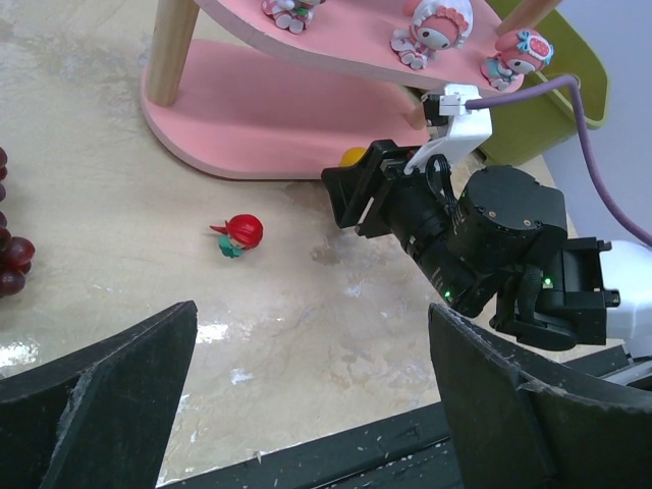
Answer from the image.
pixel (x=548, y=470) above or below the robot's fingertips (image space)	Below.
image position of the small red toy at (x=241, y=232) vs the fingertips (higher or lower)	Higher.
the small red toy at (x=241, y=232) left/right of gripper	Left.
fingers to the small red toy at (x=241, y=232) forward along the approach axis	0.174 m.
